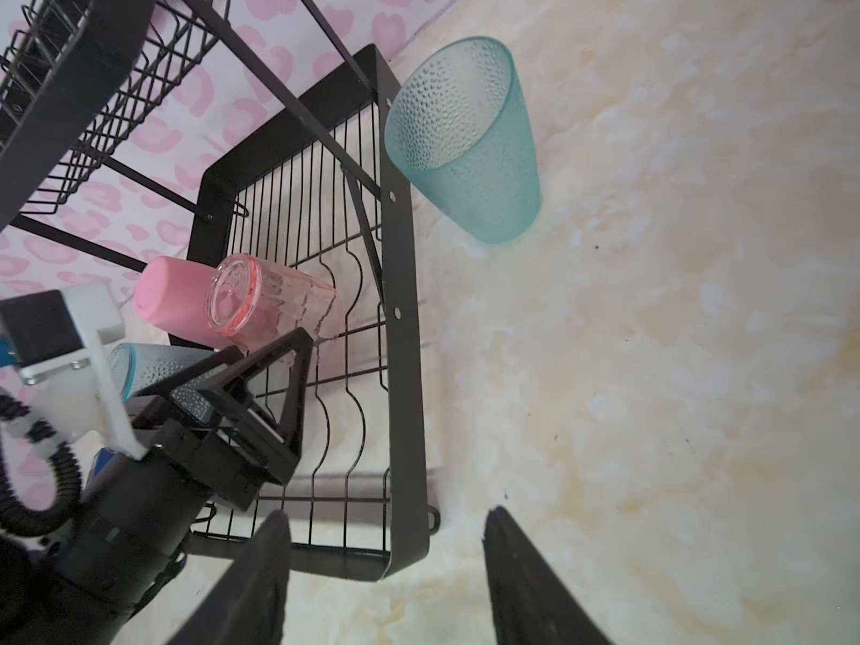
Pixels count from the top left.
Operator question: is the pink tumbler at (176, 283) to the gripper's left in this view? -> Yes
Determine the axial distance between the fingertips and the frosted blue-grey tumbler at (452, 164). [m] -> 0.14 m
Quick sanity check: is the rack at (305, 195) closer than 0.9 m to the end effector tips? -> Yes
The frosted blue-grey tumbler at (452, 164) — how much sideways and how much up or down to line up in m? -> Right 0.04 m / up 0.07 m
